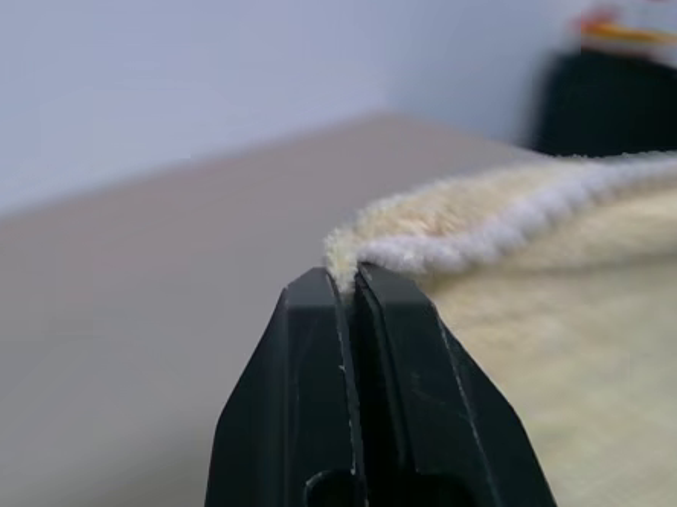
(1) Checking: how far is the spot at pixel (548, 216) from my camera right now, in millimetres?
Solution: around 109 millimetres
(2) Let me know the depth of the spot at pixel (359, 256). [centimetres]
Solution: around 9.5 centimetres
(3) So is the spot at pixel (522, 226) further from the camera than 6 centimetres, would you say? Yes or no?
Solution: yes
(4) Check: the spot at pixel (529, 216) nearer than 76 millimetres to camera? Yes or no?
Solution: no
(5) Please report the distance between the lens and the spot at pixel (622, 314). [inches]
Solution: around 4.9 inches
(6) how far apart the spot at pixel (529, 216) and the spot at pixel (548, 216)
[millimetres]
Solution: around 4 millimetres
